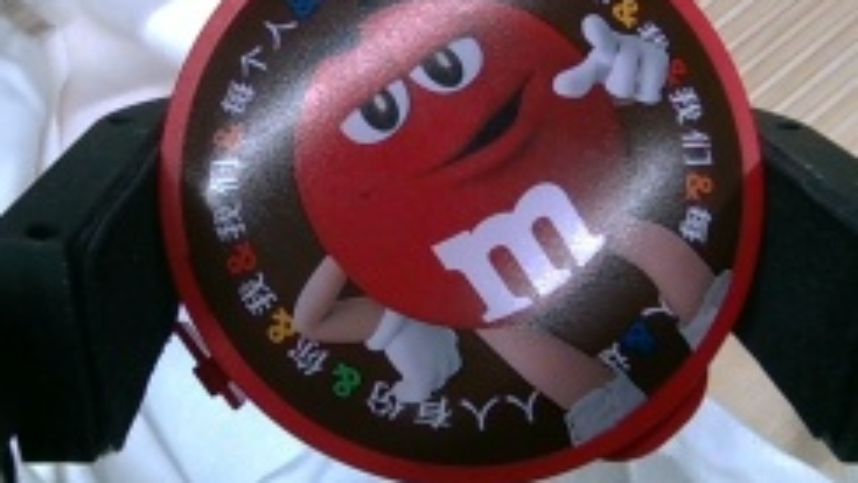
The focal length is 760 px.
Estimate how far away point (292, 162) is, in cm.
8.5
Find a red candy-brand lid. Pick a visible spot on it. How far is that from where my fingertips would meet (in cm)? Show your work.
Where the fingertips would meet: at (463, 164), depth ~ 11.2 cm
Red candy-brand lid: at (464, 166), depth ~ 8.4 cm
Forward = object depth - fingertip depth = 8.4 - 11.2 = -2.8 cm
Right of the fingertips ~ -0.2 cm
Down from the fingertips ~ 0.0 cm
Total distance = sqrt(forward**2 + right**2 + down**2) = sqrt((-2.8)**2 + (-0.2)**2 + 0.0**2) = 2.8 cm
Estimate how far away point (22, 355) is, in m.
0.072
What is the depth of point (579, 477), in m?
0.271
